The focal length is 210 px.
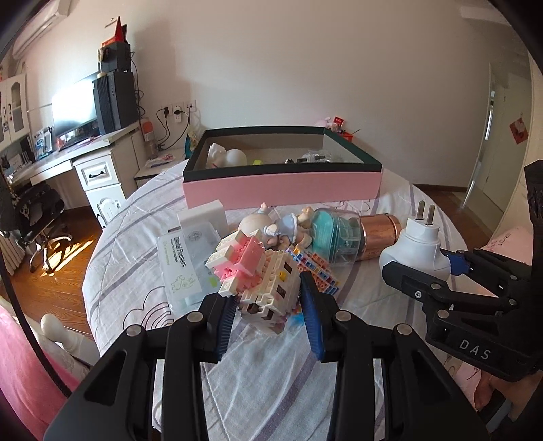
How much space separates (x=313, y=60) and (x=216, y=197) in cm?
145.4

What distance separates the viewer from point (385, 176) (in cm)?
36.9

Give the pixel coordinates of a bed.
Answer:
(271, 389)

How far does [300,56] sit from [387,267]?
152.8 cm

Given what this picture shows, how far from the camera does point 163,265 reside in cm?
15.6

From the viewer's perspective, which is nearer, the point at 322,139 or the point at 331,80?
the point at 322,139

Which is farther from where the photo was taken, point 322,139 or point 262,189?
point 322,139

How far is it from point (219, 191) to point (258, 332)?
177 mm

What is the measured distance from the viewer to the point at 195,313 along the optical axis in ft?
0.252

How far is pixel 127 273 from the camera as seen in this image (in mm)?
180

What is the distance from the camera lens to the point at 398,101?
1.321 metres

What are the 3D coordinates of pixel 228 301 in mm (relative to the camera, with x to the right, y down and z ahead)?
(-17, 35, 88)

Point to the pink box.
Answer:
(282,188)

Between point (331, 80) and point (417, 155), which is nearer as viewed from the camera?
point (331, 80)

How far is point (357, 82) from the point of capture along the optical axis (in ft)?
4.039

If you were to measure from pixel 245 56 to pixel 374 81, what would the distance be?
1.014 metres

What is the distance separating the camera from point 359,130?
147.3cm

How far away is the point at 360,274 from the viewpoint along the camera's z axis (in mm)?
187

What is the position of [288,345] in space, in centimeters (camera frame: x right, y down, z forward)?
(1.6, 8.9, 13.4)
